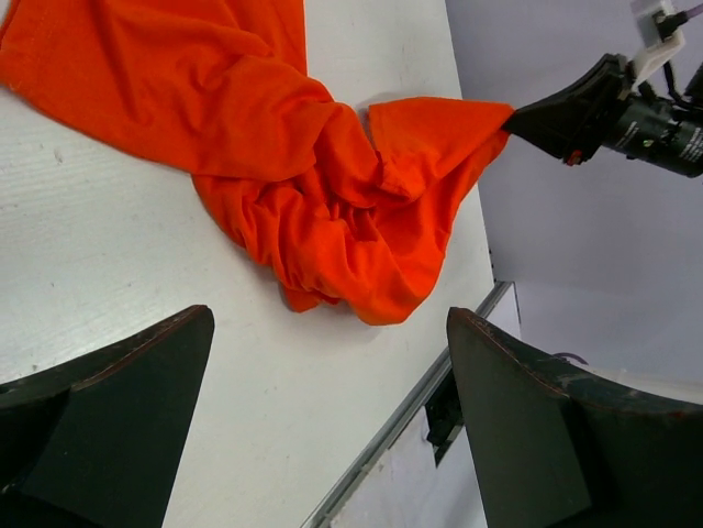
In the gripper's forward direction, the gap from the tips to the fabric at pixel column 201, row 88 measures 209 mm.
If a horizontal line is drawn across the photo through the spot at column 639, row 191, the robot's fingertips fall below it.
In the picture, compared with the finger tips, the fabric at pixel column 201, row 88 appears higher.
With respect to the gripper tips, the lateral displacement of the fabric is 97 mm to the left.
